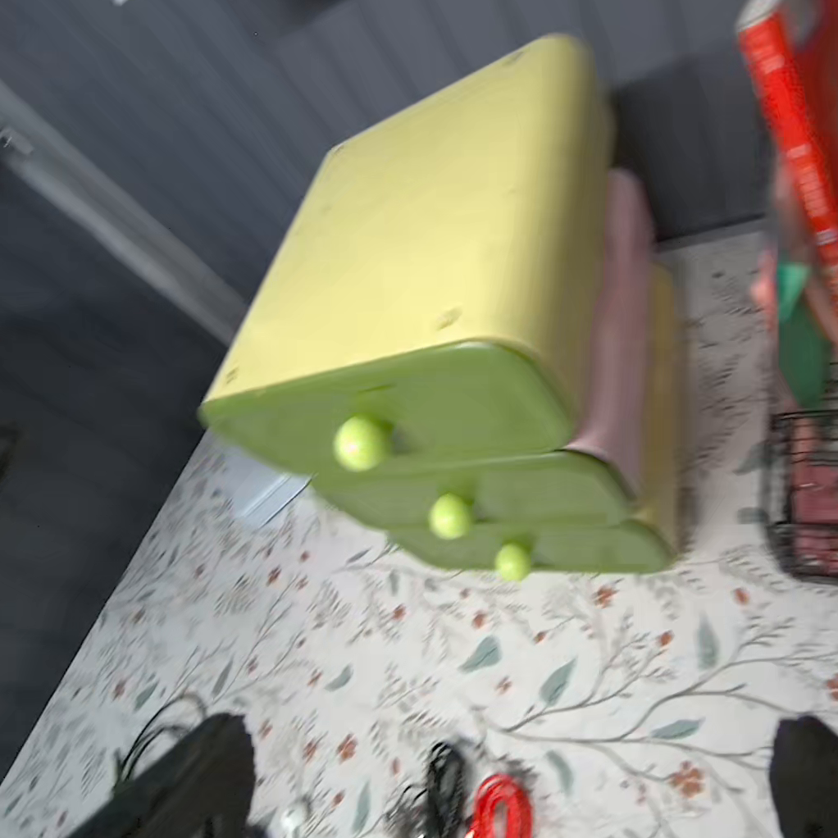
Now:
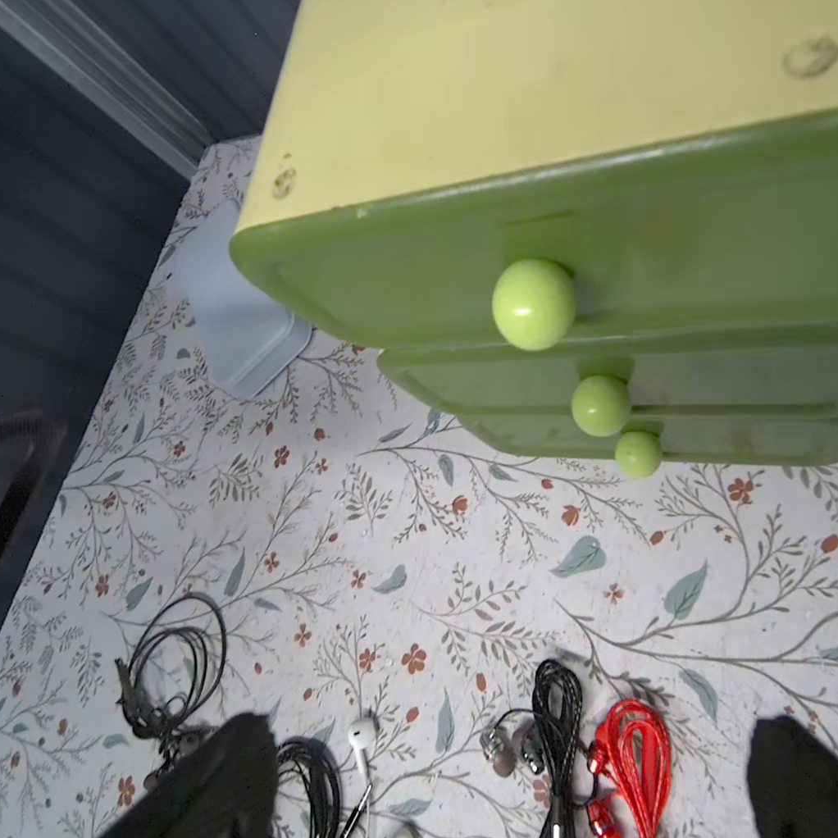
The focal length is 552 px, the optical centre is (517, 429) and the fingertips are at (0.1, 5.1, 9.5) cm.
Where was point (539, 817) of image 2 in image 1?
out of view
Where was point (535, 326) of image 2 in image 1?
[362, 455]
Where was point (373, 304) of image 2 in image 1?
[287, 445]
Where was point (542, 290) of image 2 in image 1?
[365, 433]
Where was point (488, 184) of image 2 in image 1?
[319, 377]
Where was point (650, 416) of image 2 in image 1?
[500, 527]
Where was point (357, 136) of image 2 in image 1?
[271, 350]
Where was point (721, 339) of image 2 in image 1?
[497, 465]
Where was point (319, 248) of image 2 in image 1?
[249, 412]
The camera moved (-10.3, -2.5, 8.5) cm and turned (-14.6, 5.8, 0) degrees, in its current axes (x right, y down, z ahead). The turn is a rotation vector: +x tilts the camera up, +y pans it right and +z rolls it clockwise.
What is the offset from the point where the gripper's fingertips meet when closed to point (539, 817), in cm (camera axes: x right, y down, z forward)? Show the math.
In image 1: out of view, so can't triangulate
Depth: about 29.3 cm
Right of the camera: about 1.2 cm
Down from the camera: about 19.2 cm
From the fingertips = (right, down, depth) - fingertips = (1.2, 19.2, 29.3) - (0.1, 5.1, 9.5) = (1.1, 14.1, 19.8) cm
If I closed now, would that point be between the fingertips? no
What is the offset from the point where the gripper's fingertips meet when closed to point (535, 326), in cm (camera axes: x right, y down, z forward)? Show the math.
In image 1: (362, 455)
Lens distortion: small
Corrected for the turn = (362, 455) rotated by (14.6, -5.8, 0) degrees = (295, 311)
Disparity in x = 295 - 535 = -240 px
Pixels from centre = 295 - 517 = -222 px
Depth = (focal length * move right - pixels from centre * move ahead) / disparity = (552 * (-10.3) - (-222) * 8.5) / (-240) = (-5685.6 - (-1887)) / (-240) = -3798.6 / (-240) = 15.8 cm
Right of the camera: about 0.5 cm
Down from the camera: about -2.7 cm
From the fingertips = (right, down, depth) - fingertips = (0.5, -2.7, 15.8) - (0.1, 5.1, 9.5) = (0.4, -7.8, 6.3) cm
If I closed now, would that point be between the fingertips? no
